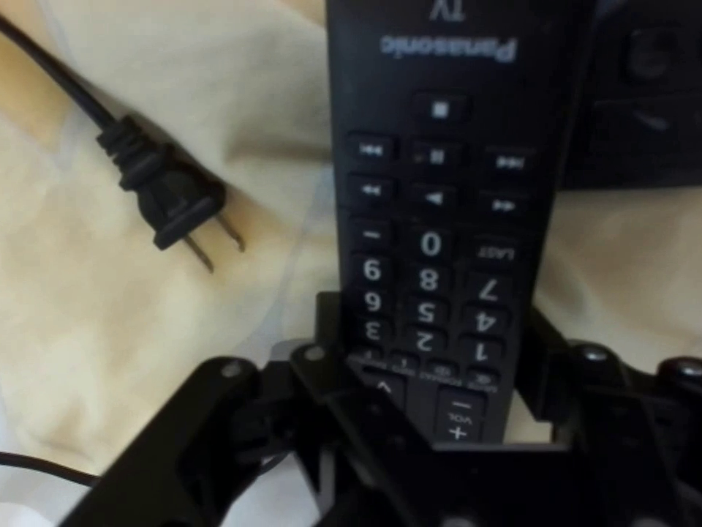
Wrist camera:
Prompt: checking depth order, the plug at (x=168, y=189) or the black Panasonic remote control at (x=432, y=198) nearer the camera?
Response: The black Panasonic remote control

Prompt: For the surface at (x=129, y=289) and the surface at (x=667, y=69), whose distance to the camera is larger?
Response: The surface at (x=129, y=289)

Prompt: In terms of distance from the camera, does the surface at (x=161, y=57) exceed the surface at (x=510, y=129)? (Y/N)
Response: Y

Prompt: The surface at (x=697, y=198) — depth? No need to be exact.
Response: About 16 cm

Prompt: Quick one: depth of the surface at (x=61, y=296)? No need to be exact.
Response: About 17 cm

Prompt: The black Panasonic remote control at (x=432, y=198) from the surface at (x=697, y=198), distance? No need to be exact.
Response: About 9 cm

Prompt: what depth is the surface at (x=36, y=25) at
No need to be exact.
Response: About 13 cm

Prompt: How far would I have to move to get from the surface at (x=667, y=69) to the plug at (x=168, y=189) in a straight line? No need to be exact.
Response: About 12 cm

